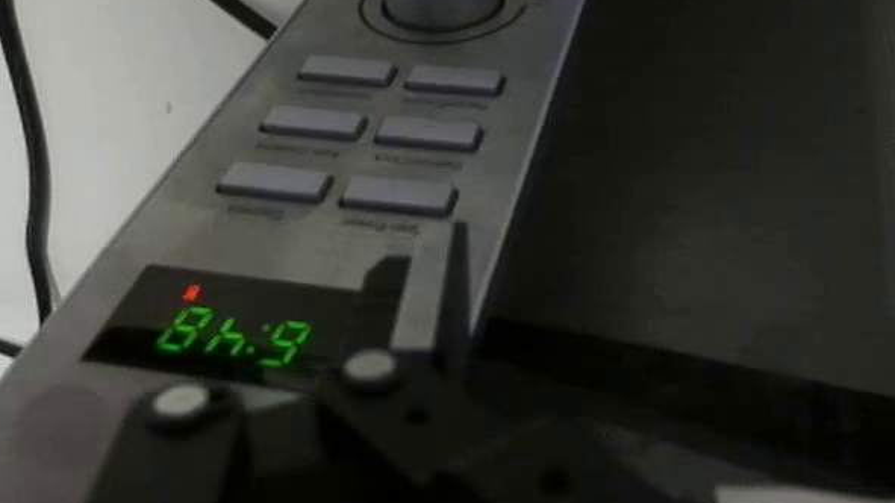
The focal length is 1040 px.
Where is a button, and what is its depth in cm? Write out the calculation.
Position in the image: (400, 196)
Opposite edges: (345, 190), (455, 202)
Span in pixels = √((455 - 345)² + (202 - 190)²) = 111 px
True span ≈ 2.3 cm
Distance = focal length · true span / span in pixels = 1040 · 2.3 / 111 = 21.5 cm
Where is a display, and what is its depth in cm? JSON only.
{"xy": [232, 335], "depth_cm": 18.3}
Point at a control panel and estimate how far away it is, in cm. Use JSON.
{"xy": [315, 228], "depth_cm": 20.5}
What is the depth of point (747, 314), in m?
0.185
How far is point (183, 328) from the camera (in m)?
0.185
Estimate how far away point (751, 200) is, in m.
0.207
